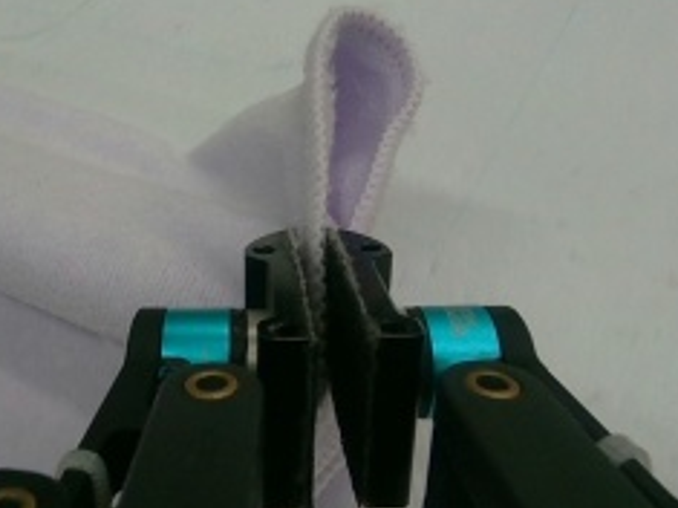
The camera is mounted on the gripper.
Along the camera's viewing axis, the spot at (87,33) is 271 mm out.
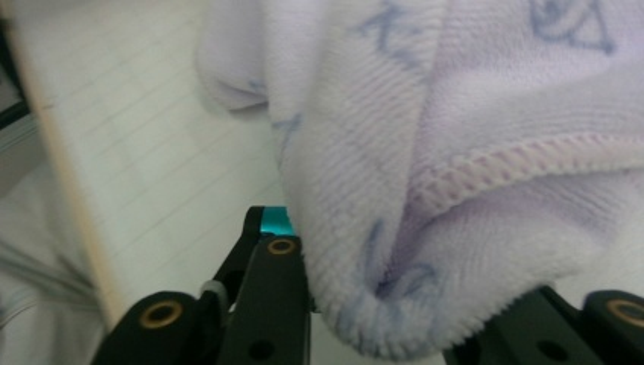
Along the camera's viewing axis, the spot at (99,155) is 168 mm out.
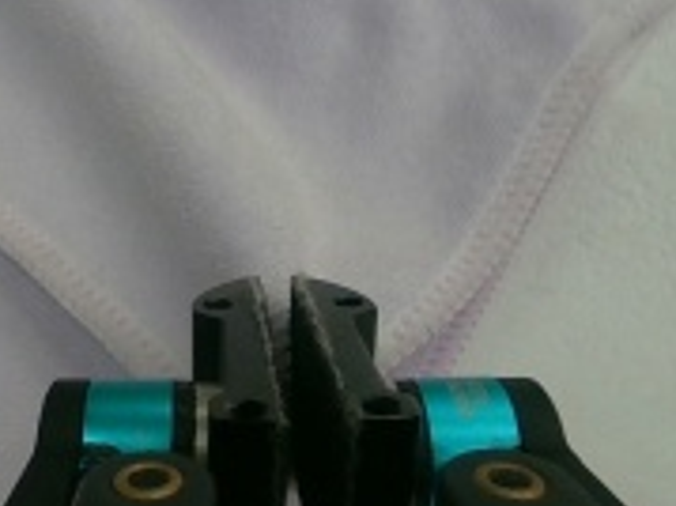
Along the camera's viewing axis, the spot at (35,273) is 137 mm out.
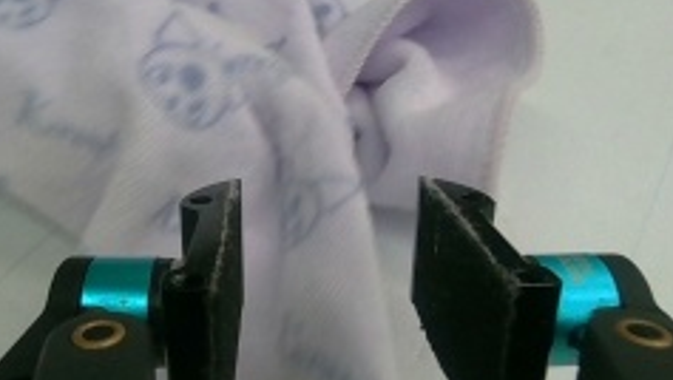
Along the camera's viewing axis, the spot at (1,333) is 161 mm out.
